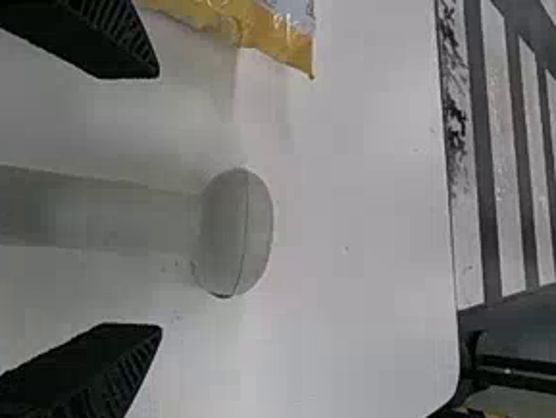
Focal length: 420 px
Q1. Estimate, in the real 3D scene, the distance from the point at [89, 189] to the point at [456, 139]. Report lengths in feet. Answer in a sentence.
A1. They're about 8.1 feet apart.

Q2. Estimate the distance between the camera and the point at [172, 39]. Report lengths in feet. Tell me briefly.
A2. Around 0.9 feet.

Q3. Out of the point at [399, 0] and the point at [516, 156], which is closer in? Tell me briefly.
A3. The point at [399, 0], it seems.

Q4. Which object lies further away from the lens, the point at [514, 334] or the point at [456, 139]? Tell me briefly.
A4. The point at [514, 334].

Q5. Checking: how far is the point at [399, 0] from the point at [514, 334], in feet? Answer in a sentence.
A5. I get 9.9 feet.

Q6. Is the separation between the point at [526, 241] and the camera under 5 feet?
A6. No

